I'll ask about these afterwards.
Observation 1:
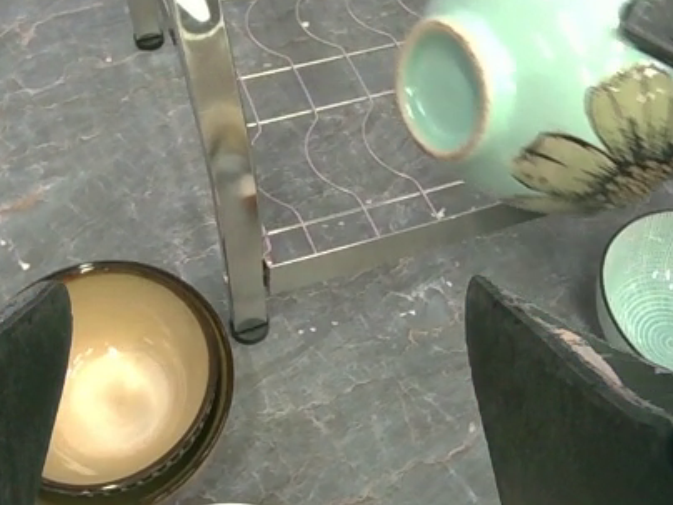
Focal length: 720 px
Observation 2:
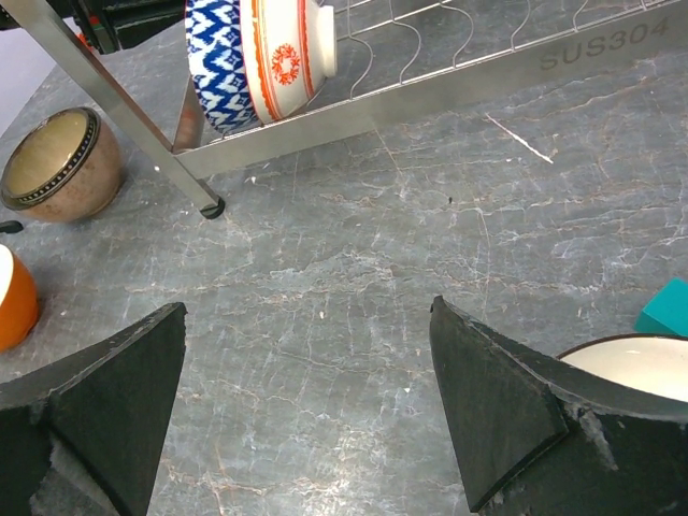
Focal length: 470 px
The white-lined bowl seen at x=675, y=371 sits 0.188 m from the camera.
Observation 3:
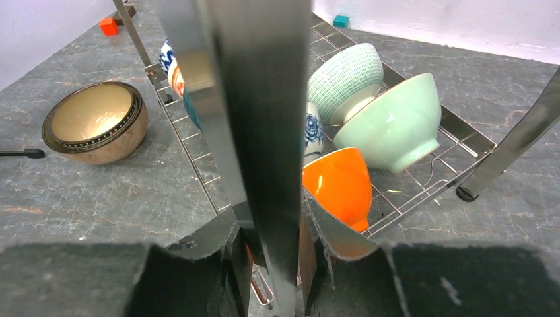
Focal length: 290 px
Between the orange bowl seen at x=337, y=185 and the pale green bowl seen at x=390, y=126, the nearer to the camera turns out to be the orange bowl.
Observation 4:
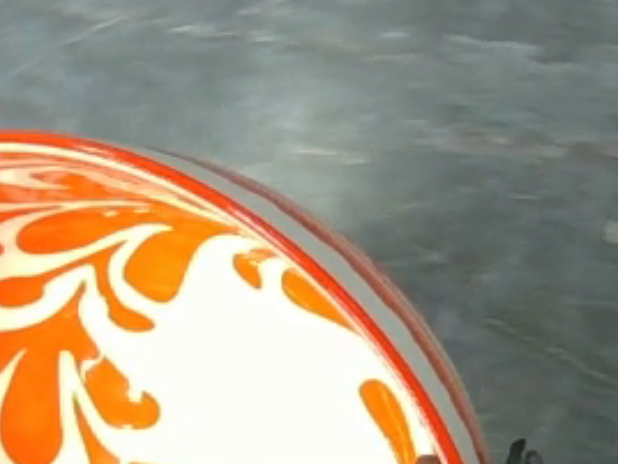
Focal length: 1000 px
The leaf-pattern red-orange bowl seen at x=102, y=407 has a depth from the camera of 0.183 m.
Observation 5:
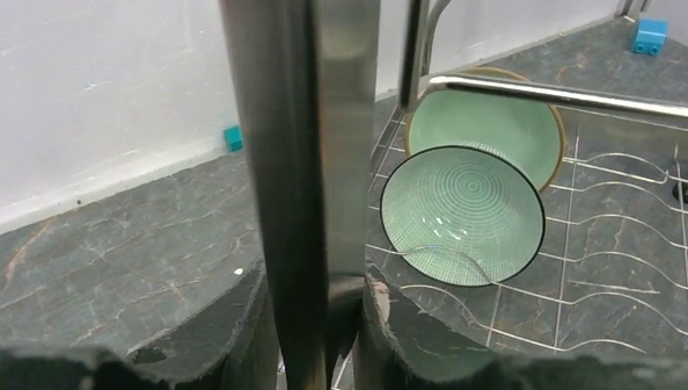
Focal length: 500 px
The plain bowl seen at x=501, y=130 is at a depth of 0.414 m.
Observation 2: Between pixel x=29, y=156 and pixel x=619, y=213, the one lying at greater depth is pixel x=29, y=156.
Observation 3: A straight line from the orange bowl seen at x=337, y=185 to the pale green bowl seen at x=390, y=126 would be 0.090 m long.
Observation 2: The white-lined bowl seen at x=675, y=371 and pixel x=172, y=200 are 0.403 m apart.
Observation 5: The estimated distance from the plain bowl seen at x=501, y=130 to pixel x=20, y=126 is 0.424 m.
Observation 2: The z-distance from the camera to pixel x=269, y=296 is 0.347 m.
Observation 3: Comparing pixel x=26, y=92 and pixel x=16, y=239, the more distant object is pixel x=26, y=92.
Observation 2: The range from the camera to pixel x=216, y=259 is 0.385 m.
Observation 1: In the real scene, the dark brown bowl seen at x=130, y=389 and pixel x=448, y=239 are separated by 0.208 m, point to point.
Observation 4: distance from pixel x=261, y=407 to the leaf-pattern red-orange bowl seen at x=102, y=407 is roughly 0.029 m
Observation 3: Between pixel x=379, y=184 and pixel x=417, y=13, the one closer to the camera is pixel x=379, y=184.
